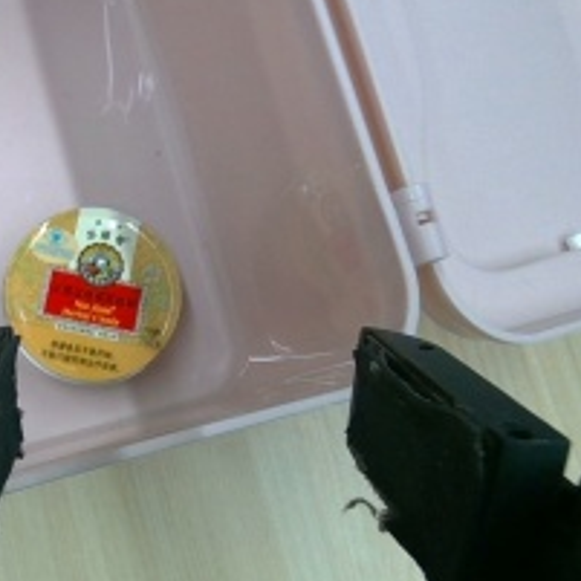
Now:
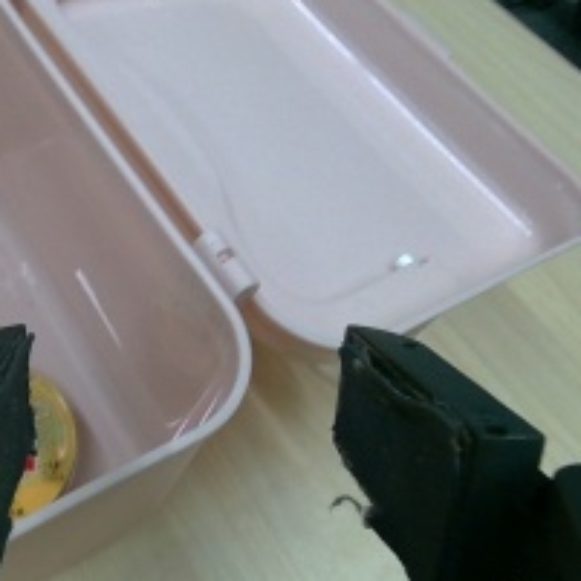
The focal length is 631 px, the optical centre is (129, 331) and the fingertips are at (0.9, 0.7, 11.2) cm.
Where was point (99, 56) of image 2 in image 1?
out of view
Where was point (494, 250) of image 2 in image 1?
out of view
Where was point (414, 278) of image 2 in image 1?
out of view
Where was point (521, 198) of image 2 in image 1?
out of view
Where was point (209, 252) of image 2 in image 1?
[410, 209]
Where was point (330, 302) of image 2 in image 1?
[492, 270]
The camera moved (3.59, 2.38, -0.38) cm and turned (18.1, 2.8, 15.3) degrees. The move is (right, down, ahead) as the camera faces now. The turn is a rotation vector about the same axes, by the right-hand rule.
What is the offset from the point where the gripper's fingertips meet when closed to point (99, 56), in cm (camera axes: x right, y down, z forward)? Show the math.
In image 1: out of view, so can't triangulate
Estimated depth ≈ 23.5 cm
Right of the camera = (x − centre x) × depth / focal length = (99 − 129) × 23.5 / 631 = -1.1 cm
Down from the camera = (y − centre y) × depth / focal length = (56 − 331) × 23.5 / 631 = -10.2 cm
Offset = (right, down, depth) − fingertips = (-1.1, -10.2, 23.5) − (0.9, 0.7, 11.2) = (-2.0, -10.9, 12.3) cm
Would closing now pinch that exact spot? no
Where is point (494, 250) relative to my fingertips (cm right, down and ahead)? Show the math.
In image 1: out of view, so can't triangulate
Estimated depth ≈ 23.1 cm
Right of the camera = (x − centre x) × depth / focal length = (494 − 129) × 23.1 / 631 = 13.4 cm
Down from the camera = (y − centre y) × depth / focal length = (250 − 331) × 23.1 / 631 = -3.0 cm
Offset = (right, down, depth) − fingertips = (13.4, -3.0, 23.1) − (0.9, 0.7, 11.2) = (12.5, -3.7, 11.9) cm
Would closing now pinch that exact spot? no
